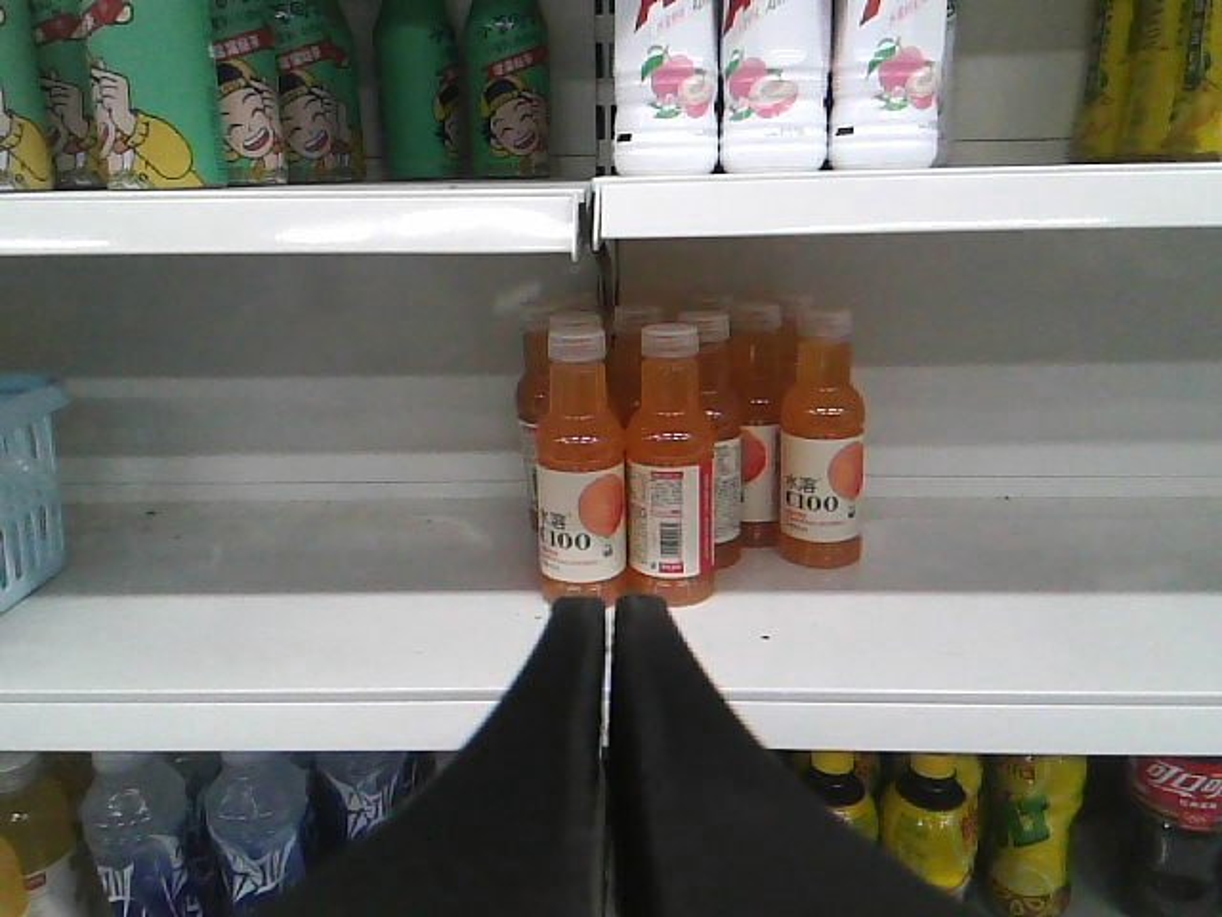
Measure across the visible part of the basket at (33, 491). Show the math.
Actual size ≈ 15.8 cm
Edge pixels: (33, 377), (33, 589)
Apparent size = 589 - 377 = 212 px
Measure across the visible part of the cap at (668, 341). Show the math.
Actual size ≈ 3.8 cm
Edge pixels: (642, 341), (697, 341)
Apparent size = 697 - 642 = 55 px
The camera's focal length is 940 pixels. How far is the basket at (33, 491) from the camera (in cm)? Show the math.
Distance from the camera = focal length · actual size / apparent size = 940 · 15.8 / 212 = 70.1 cm
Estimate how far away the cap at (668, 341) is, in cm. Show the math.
Distance from the camera = focal length · actual size / apparent size = 940 · 3.8 / 55 = 64.9 cm
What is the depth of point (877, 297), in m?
0.835
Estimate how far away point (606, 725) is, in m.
0.104
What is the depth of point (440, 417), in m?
0.881
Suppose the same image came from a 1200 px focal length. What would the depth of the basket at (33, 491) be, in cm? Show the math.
Distance from the camera = focal length · actual size / apparent size = 1200 · 15.8 / 212 = 89.4 cm
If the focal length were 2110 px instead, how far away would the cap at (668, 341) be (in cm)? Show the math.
Distance from the camera = focal length · actual size / apparent size = 2110 · 3.8 / 55 = 145.8 cm
